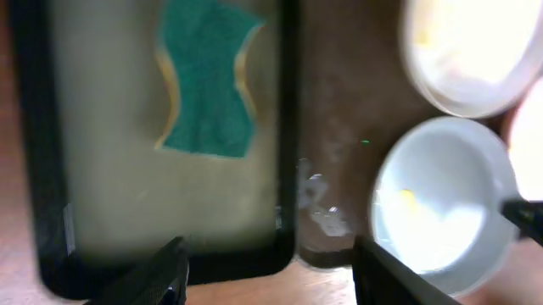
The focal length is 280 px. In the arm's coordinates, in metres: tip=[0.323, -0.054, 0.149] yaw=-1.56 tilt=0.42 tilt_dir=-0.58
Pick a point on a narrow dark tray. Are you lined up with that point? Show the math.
Narrow dark tray: pixel (74, 280)
Spot straight below the gripper: (228, 171)
Error right in the picture: about -0.120 m
Error up in the picture: about -0.080 m
Picture right, in the arm's axes = (cos(yaw), sin(yaw)) = (cos(-1.56), sin(-1.56)) = (0.011, -1.000)
Picture up, in the arm's axes = (-sin(yaw), cos(yaw)) = (1.000, 0.011)
Move = error right * picture right + error up * picture up = -0.120 * (0.011, -1.000) + (-0.080) * (1.000, 0.011) = (-0.081, 0.119) m
New position = tip + move = (0.323, -0.054) + (-0.081, 0.119) = (0.242, 0.065) m
Distance to move = sqrt((-0.081)^2 + 0.119^2) = 0.144 m
Lined up (within 0.02 m)? 0.144 >= 0.02, so no
